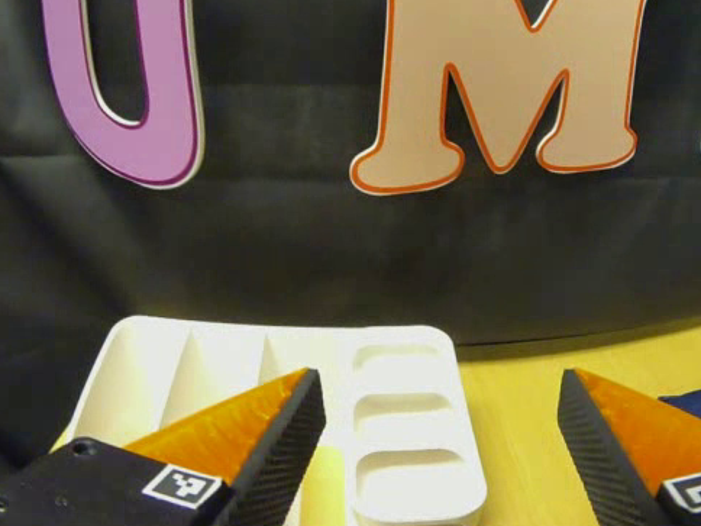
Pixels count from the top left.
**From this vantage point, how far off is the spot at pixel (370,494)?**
37.8 centimeters

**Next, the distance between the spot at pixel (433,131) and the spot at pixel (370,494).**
41.9 centimeters

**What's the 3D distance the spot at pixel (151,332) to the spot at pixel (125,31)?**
37.8 centimeters

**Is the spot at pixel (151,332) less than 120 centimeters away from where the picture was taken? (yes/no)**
yes

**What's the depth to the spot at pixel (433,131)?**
46.4 centimeters

